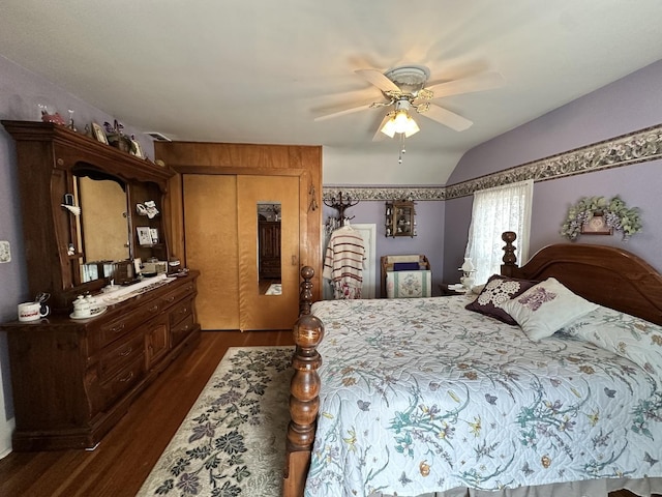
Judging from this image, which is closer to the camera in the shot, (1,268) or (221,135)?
(1,268)

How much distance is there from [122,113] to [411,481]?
11.6ft

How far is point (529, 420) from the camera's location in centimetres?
128

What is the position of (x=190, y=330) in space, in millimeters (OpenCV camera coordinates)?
(-1652, 969, 3281)

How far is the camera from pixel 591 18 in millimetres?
1369

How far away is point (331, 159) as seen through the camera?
4.11 m

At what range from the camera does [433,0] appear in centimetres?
126

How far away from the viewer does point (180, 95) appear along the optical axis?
223 cm

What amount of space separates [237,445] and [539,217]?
3109 mm

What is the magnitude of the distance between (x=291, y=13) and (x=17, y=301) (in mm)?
2407

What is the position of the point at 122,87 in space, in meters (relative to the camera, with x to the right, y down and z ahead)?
(-1.57, -1.21, 2.10)

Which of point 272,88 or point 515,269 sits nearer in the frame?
point 272,88

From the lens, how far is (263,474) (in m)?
1.58

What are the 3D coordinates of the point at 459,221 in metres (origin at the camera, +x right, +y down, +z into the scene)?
(1.92, -0.41, 4.15)

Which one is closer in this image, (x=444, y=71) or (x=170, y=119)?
(x=444, y=71)

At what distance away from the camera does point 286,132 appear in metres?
3.07

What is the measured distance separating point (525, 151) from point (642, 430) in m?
2.39

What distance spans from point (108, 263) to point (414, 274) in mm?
3812

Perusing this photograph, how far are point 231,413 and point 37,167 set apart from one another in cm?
212

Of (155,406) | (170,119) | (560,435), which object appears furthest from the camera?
(170,119)

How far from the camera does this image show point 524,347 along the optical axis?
1.67 metres

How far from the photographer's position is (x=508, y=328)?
199cm

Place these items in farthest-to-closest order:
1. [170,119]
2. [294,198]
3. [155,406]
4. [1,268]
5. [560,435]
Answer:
[294,198], [170,119], [155,406], [1,268], [560,435]
